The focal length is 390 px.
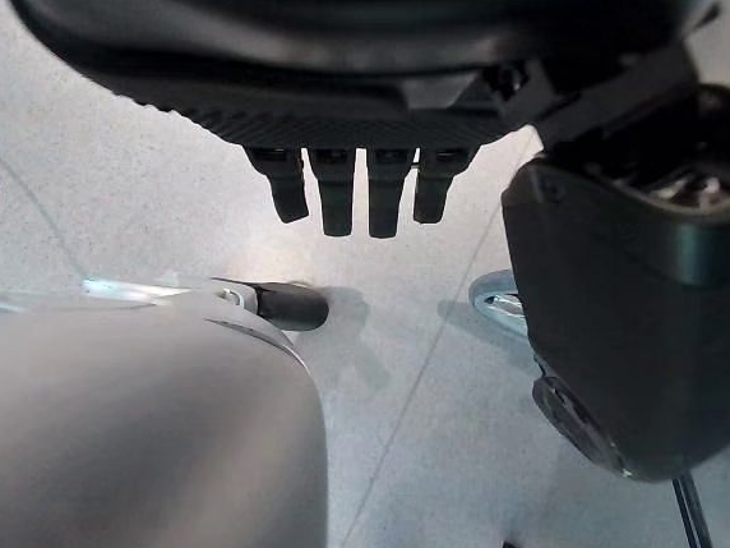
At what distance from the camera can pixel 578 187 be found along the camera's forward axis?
0.196 feet

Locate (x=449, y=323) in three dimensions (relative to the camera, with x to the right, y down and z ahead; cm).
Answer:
(13.4, 7.8, 60.1)

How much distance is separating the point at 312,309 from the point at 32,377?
491 millimetres

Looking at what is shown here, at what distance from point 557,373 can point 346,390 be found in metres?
0.515

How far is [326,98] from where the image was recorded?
6.2 centimetres

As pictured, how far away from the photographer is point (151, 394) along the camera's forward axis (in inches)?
3.04

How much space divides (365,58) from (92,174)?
2.156ft

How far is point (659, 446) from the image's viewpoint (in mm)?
65

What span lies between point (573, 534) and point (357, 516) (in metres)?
0.345

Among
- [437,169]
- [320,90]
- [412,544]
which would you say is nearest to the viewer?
[320,90]

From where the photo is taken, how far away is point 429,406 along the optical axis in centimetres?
58.6

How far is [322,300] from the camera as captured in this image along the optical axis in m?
0.574

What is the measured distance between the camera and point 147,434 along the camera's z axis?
0.231 ft

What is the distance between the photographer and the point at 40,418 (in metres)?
0.064

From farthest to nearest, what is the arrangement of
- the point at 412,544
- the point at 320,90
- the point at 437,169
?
the point at 412,544, the point at 437,169, the point at 320,90

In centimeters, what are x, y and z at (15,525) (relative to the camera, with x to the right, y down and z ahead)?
(-5.1, 3.7, 5.6)

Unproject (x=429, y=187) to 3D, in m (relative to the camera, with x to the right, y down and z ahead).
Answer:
(0.024, -0.033, 0.145)

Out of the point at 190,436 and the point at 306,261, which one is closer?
the point at 190,436

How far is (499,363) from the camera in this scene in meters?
0.607

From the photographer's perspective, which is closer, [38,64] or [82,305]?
[82,305]

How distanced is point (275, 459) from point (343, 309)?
0.500 meters

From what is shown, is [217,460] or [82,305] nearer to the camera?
[217,460]
